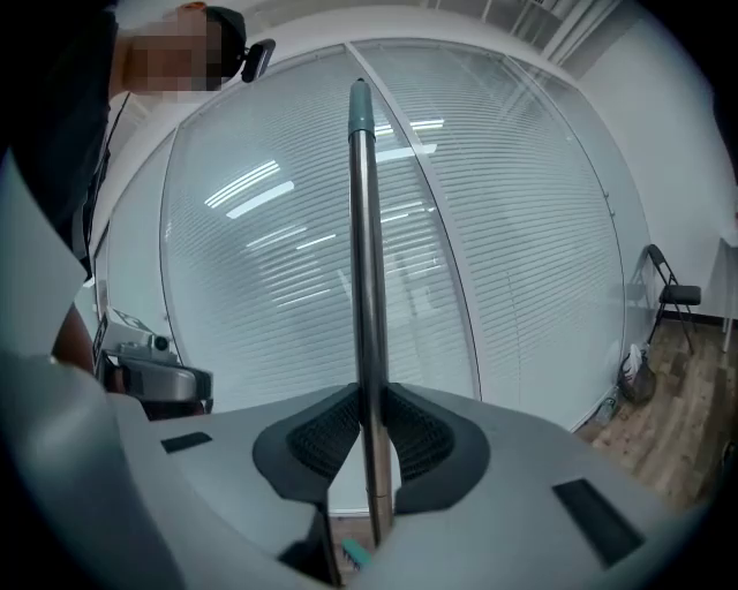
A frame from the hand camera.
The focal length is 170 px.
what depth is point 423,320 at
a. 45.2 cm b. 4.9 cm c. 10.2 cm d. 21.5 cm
a
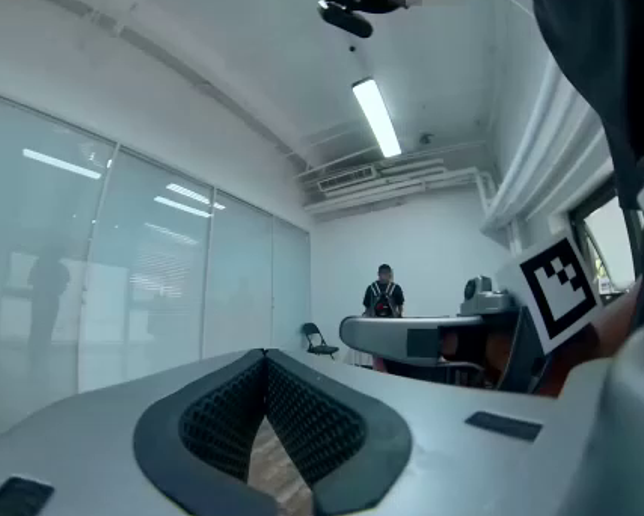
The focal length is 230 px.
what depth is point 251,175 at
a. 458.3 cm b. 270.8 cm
b
